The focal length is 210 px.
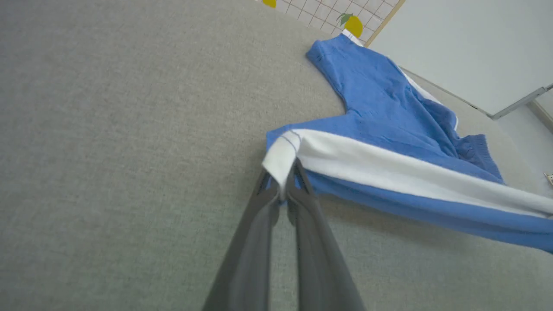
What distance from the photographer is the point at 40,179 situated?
120mm

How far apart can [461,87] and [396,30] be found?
1.947ft

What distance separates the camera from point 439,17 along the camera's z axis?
89.4 centimetres

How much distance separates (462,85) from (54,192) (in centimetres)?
164.8

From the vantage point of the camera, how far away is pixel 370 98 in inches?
11.29

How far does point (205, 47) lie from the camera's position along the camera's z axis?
0.714ft

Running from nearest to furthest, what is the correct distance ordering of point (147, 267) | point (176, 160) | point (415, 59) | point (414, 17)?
1. point (147, 267)
2. point (176, 160)
3. point (414, 17)
4. point (415, 59)

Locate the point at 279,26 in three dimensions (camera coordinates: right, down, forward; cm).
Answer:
(0.8, -17.5, 30.3)

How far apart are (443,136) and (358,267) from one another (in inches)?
9.32

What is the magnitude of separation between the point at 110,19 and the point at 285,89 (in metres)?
0.181

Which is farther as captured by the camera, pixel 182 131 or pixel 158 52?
pixel 158 52

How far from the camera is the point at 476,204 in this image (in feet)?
0.481

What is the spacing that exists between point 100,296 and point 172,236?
0.046 m

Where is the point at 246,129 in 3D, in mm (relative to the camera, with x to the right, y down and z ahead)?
(-25, -16, 187)

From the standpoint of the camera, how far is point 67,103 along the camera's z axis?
0.472ft

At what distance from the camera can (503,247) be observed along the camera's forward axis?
0.859 feet

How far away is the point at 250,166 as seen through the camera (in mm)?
174

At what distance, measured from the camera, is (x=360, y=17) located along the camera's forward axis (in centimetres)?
76.7

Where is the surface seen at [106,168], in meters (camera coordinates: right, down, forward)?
(-0.110, 0.014, 0.136)

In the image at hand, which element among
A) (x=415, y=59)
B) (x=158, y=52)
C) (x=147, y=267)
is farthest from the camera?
(x=415, y=59)

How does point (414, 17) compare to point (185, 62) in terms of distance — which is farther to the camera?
point (414, 17)

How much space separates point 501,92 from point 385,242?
1.636 metres

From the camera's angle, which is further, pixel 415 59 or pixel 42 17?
pixel 415 59
